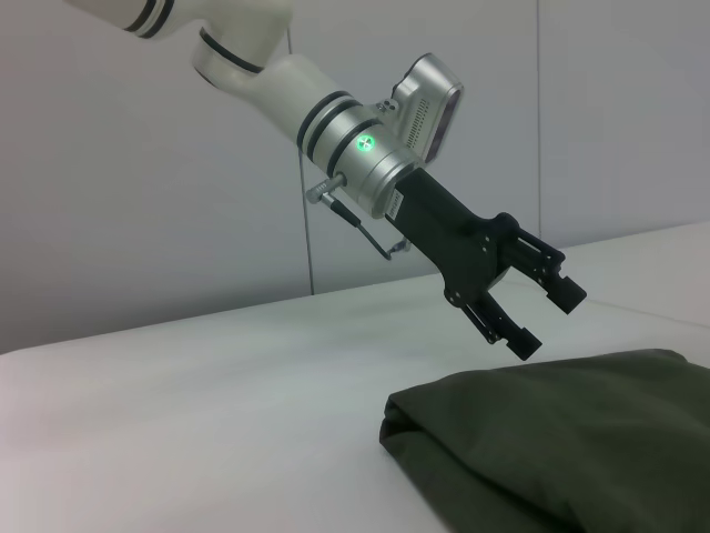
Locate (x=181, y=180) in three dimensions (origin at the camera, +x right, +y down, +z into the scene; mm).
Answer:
(-232, -112, 867)

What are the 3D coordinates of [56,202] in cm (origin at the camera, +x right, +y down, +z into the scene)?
(-36.7, -7.8, 81.3)

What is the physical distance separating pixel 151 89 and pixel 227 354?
1.217 feet

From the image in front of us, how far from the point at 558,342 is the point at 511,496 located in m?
0.29

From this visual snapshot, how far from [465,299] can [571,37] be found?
73.2cm

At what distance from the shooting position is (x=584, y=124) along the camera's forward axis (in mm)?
1114

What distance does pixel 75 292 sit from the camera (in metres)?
0.84

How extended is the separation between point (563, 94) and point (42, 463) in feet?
3.04

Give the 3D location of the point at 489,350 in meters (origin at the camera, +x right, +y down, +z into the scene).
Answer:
(0.116, 0.075, 0.613)

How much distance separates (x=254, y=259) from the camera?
923 mm

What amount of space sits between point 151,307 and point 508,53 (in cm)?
64.4

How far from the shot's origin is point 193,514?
1.209 feet

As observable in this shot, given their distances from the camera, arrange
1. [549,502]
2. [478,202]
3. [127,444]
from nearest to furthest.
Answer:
[549,502] → [127,444] → [478,202]

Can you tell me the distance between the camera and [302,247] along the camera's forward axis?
0.95m

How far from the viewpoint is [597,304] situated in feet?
2.44

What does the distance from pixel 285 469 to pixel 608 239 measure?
0.91 metres

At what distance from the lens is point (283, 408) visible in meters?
0.51

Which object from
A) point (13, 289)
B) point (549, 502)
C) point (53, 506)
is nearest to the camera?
point (549, 502)

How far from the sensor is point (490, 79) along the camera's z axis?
1029mm

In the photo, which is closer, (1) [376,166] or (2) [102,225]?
(1) [376,166]

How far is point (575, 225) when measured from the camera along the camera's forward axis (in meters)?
1.14

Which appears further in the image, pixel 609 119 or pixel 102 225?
pixel 609 119

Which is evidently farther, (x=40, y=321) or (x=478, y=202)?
(x=478, y=202)
